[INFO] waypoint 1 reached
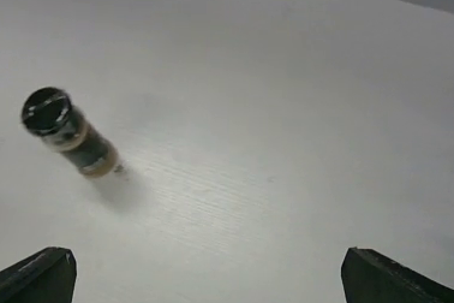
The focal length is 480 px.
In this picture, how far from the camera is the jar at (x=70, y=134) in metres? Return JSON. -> {"result_m": 0.368}
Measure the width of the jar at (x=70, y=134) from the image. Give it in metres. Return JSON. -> {"result_m": 0.035}
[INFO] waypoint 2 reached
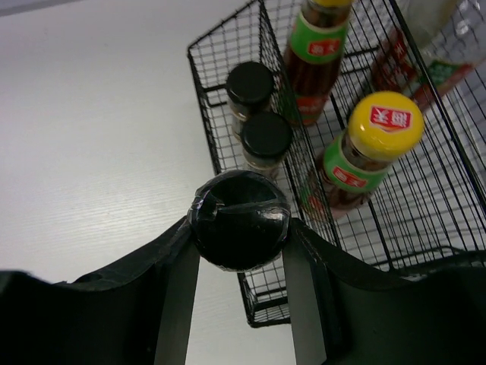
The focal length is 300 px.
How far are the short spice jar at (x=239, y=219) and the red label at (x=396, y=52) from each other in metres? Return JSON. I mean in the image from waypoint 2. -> {"result_m": 0.172}
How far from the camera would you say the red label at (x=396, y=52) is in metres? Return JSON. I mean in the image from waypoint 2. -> {"result_m": 0.204}
